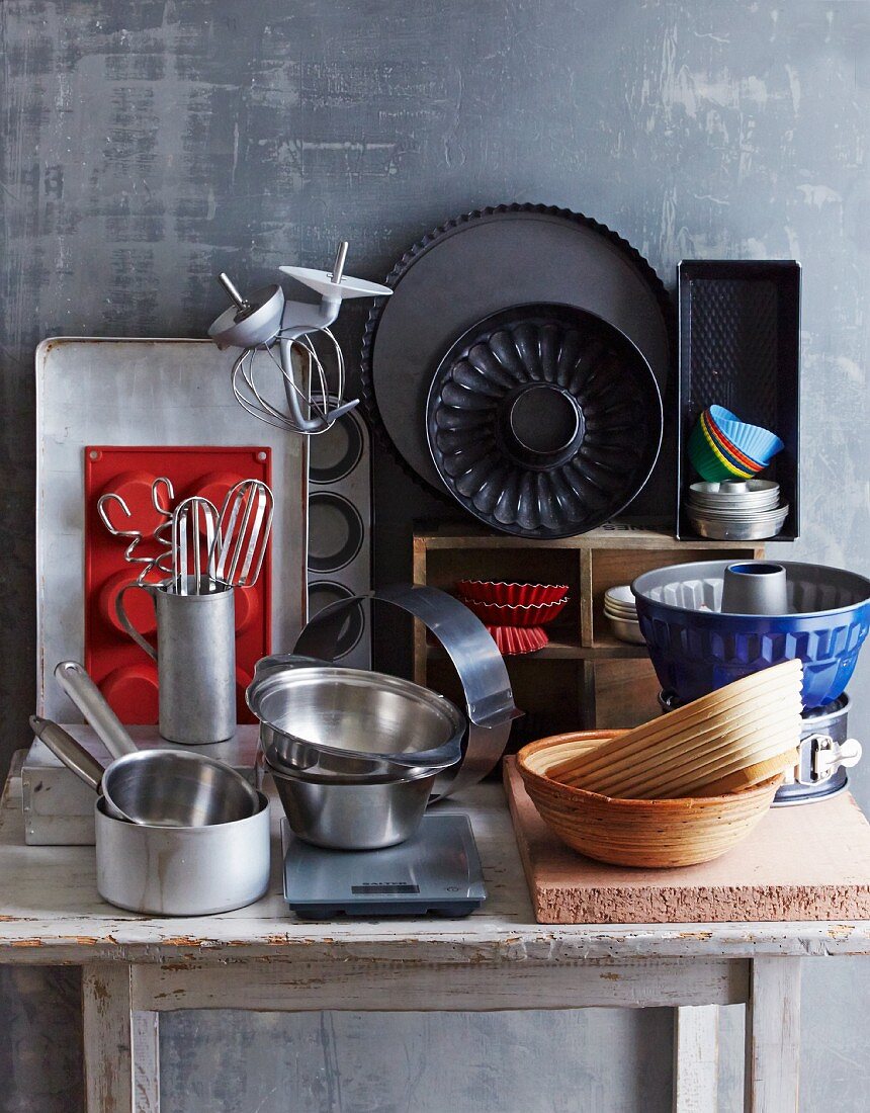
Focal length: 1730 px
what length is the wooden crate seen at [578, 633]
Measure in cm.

Roughly 38 centimeters.

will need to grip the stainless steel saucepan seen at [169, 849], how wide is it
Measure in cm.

15 centimeters or so.

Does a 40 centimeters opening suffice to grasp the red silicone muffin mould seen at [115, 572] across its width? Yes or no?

yes

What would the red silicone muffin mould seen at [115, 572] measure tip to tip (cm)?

30 centimeters end to end.

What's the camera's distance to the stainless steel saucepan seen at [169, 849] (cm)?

150 centimeters.

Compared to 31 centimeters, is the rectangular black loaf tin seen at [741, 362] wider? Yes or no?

no

